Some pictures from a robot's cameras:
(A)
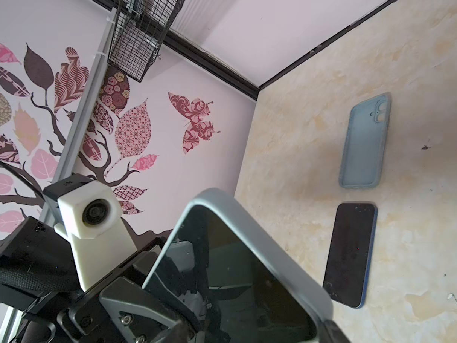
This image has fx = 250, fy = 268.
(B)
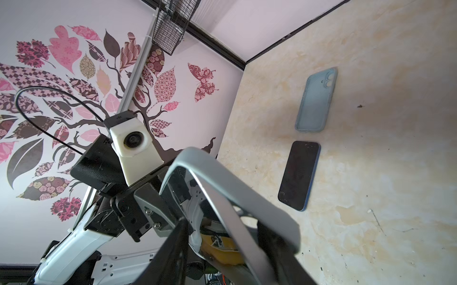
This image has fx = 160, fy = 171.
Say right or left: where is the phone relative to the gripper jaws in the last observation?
Right.

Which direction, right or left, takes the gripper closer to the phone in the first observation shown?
Right.

